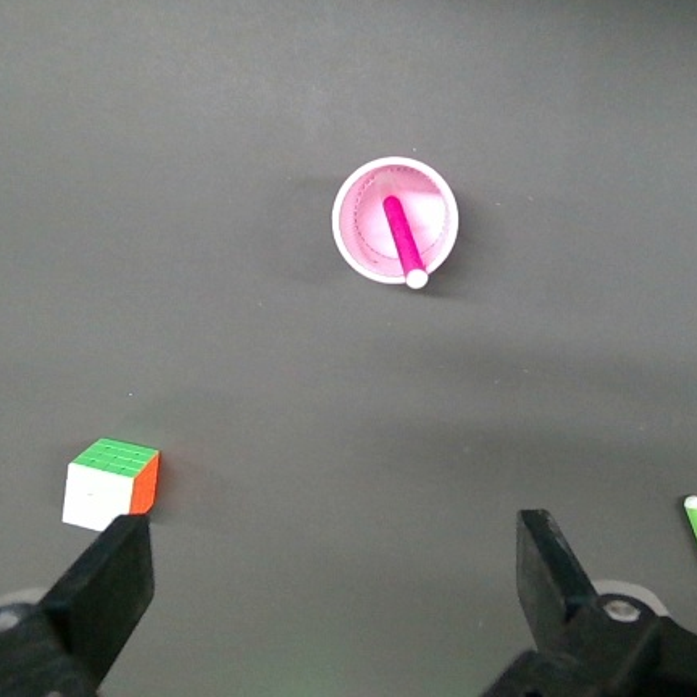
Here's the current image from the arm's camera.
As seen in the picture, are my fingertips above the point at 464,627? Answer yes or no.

Yes

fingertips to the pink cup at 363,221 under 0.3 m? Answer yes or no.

No

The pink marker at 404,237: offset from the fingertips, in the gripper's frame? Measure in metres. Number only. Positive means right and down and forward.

0.030, -0.093, 0.301

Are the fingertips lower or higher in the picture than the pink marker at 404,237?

Lower

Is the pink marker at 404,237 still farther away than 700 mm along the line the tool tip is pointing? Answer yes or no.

No

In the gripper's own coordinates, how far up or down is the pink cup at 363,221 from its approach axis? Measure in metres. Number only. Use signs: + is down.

-0.110

